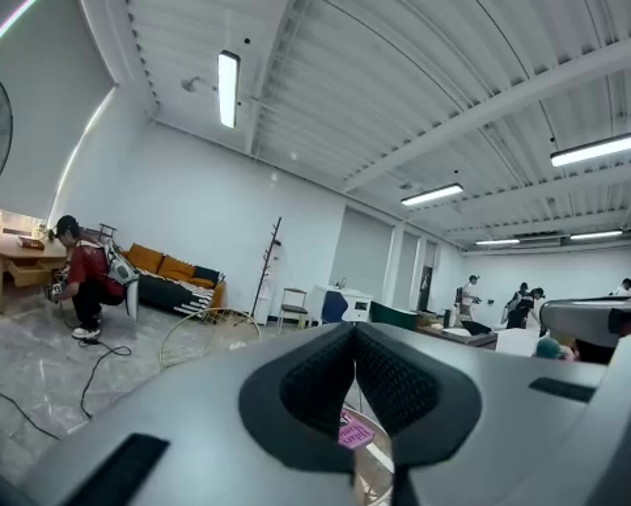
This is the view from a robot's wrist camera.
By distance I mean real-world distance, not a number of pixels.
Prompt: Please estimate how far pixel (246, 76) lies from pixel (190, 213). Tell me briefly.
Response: Roughly 2.26 m in a straight line.

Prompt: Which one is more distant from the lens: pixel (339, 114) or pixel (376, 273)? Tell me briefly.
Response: I think pixel (376, 273).

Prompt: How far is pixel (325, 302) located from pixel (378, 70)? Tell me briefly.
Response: Roughly 2.86 m in a straight line.

